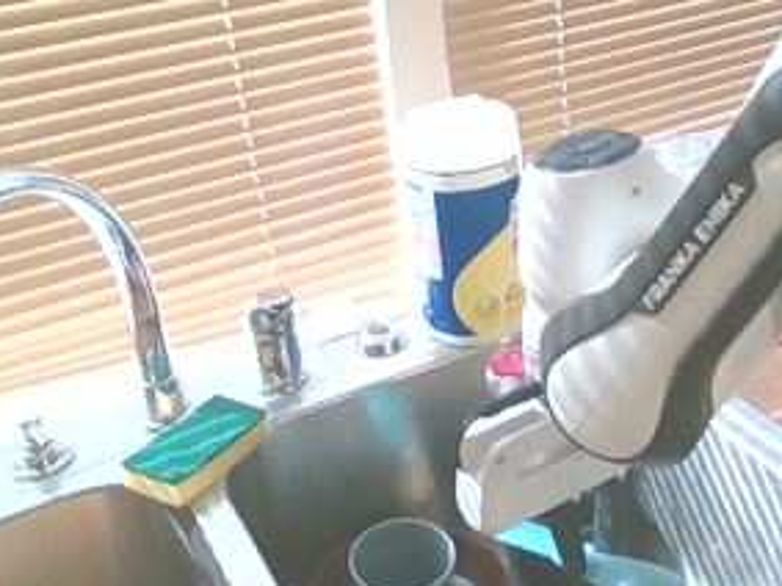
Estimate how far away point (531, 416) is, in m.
0.714
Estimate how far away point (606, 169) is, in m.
0.635
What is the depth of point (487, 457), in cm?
69.2
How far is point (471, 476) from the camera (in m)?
0.706
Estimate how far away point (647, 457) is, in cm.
55.8
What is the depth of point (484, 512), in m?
0.705
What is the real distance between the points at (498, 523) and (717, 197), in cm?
32.7
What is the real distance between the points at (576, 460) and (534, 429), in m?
0.051
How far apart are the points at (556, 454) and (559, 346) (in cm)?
18.8
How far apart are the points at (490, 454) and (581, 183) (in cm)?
18.9
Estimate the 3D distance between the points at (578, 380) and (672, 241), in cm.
9.5
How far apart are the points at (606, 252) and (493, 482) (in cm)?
17.3
